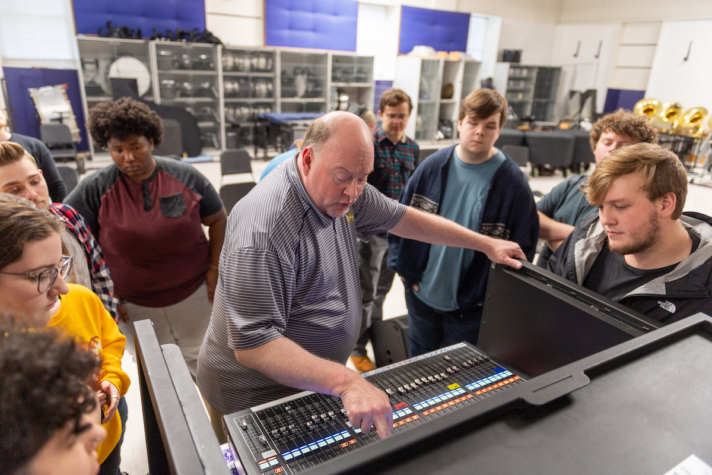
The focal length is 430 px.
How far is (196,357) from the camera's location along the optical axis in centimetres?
213

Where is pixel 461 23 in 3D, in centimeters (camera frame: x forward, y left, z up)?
(1045, -257, 519)

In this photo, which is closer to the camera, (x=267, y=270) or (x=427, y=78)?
(x=267, y=270)

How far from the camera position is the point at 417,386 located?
3.61 feet

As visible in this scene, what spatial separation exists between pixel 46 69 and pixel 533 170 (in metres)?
8.59

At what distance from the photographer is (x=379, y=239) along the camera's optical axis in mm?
2793

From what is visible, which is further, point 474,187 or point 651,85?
point 651,85

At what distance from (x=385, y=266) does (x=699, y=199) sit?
6354 millimetres

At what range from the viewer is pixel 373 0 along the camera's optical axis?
31.1ft

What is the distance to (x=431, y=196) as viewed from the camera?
6.43 feet

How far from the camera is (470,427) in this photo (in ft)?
1.92

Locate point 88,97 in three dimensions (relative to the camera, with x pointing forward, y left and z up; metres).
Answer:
(7.02, 4.36, 2.29)

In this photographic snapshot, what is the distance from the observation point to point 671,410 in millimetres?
626

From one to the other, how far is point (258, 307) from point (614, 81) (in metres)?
12.5

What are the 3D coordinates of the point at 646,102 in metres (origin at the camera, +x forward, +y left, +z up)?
(7.88, -5.31, 2.47)

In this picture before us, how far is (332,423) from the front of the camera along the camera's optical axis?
3.14 ft

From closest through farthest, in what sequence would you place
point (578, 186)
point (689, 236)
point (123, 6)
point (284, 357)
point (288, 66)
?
point (284, 357)
point (689, 236)
point (578, 186)
point (123, 6)
point (288, 66)

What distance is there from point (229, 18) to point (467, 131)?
7.88 m

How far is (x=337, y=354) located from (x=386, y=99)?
6.97 feet

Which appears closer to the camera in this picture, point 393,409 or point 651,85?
point 393,409

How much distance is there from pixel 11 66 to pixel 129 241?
706 cm

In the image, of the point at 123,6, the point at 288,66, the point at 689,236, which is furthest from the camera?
the point at 288,66

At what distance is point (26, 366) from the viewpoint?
1.22 feet
